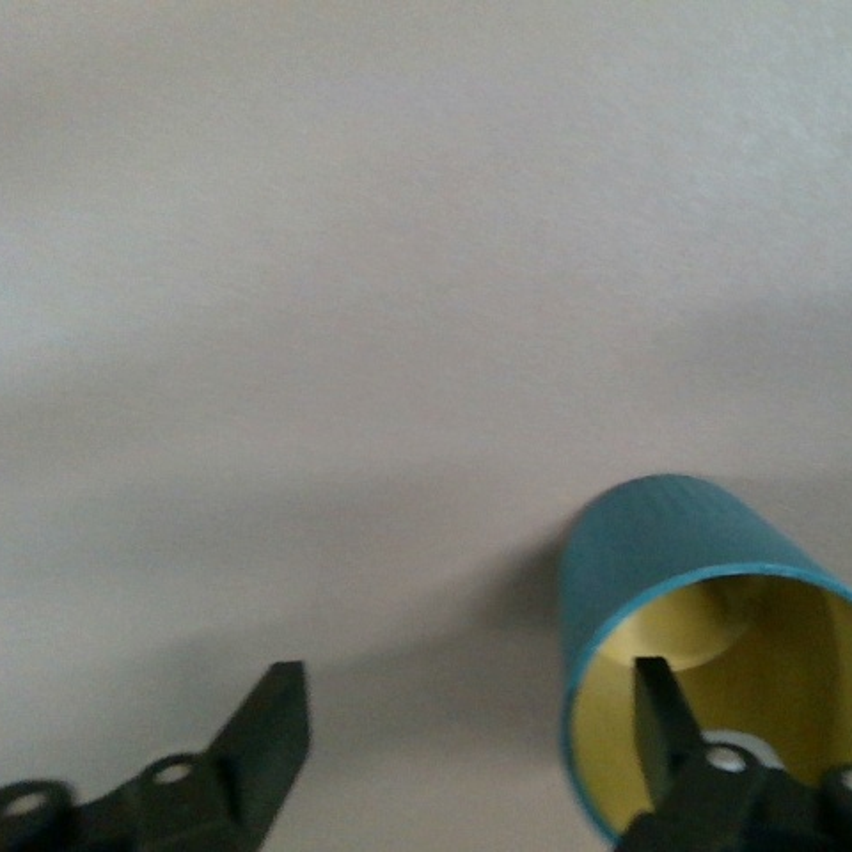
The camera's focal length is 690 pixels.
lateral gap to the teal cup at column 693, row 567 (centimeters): right: 5
